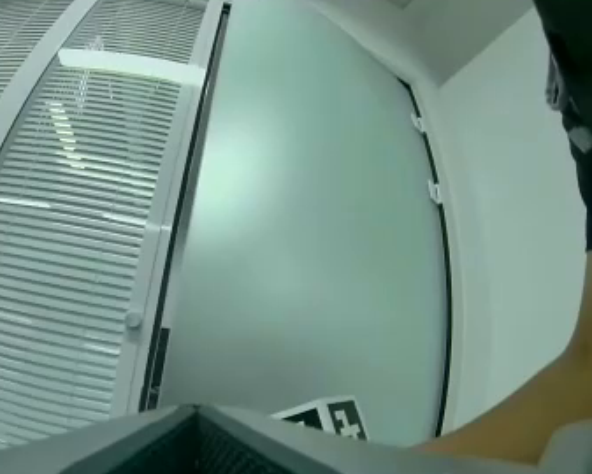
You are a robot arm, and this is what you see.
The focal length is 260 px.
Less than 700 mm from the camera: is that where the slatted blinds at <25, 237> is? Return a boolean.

true

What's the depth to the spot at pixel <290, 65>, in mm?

795 mm

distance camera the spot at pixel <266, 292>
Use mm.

531 mm

